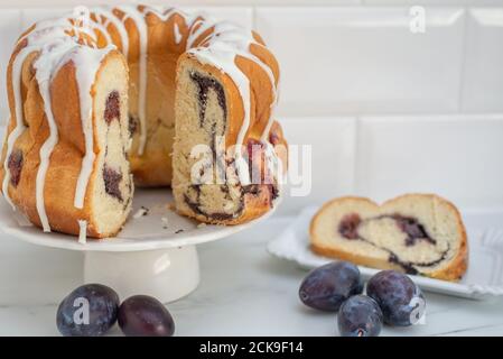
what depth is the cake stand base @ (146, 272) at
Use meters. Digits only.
0.717
